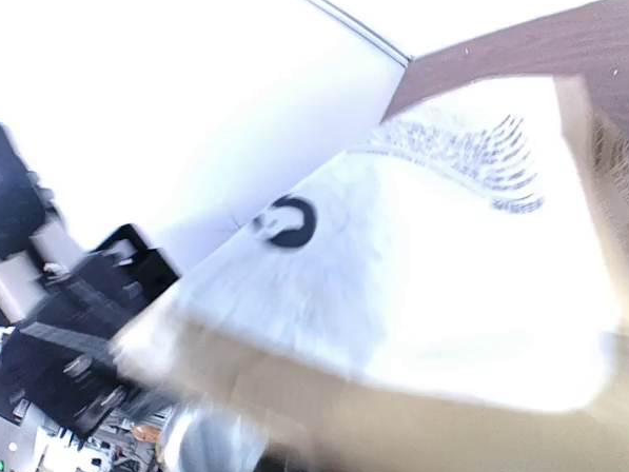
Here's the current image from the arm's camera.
Determine whether the spot at pixel (x=276, y=66) is located at a distance greater than 38 centimetres from the camera. (yes/no)
Answer:
yes
What is the distance between the camera and the spot at pixel (x=176, y=142) (cm)?
Answer:
63.9 centimetres
Where along the depth axis is the spot at pixel (x=307, y=129), counting from the camera (cm)?
Answer:
72.3 centimetres
